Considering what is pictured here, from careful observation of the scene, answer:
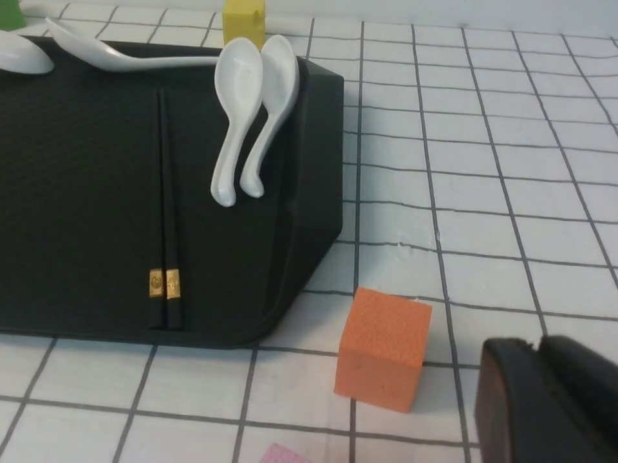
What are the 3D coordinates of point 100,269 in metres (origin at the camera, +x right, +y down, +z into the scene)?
(-0.111, 0.020, 0.309)

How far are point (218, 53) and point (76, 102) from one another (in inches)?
5.12

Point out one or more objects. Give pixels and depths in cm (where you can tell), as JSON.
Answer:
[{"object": "pink scrap", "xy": [284, 455]}, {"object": "orange cube", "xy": [384, 347], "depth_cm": 23.7}]

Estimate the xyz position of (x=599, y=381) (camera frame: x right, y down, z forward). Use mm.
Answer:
(45, 24, 92)

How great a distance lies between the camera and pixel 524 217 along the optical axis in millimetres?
353

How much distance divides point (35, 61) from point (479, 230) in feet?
1.181

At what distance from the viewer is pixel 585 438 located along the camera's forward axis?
0.086m

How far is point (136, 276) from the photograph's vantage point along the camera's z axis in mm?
306

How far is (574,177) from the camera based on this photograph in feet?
1.254

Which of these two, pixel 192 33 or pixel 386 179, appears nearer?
pixel 386 179

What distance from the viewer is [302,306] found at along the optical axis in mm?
299

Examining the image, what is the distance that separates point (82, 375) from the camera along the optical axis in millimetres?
266

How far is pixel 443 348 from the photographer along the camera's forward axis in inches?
10.99

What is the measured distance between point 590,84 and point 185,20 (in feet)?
1.206

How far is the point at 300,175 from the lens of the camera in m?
0.323

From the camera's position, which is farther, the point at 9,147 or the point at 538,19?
the point at 538,19

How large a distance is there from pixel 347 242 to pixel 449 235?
0.196 feet

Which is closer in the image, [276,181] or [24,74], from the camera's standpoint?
[276,181]
